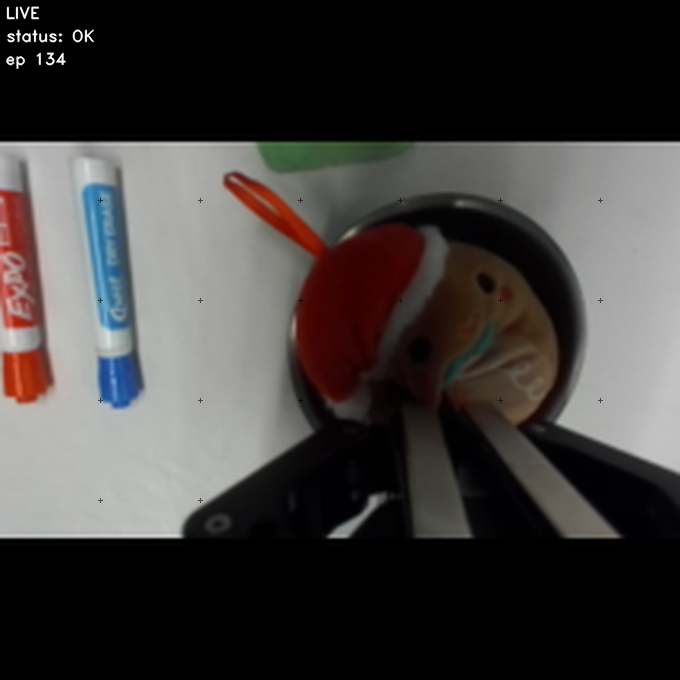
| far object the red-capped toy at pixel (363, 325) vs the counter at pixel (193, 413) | The counter |
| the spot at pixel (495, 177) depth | 0.20 m |
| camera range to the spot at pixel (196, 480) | 0.23 m |
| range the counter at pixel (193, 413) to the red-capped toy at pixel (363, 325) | 0.14 m |
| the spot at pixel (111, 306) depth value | 0.19 m |
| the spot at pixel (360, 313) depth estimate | 0.13 m |
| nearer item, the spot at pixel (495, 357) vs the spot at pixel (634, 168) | The spot at pixel (495, 357) |
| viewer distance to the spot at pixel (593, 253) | 0.21 m |
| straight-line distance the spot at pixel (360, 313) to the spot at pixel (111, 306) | 0.13 m |
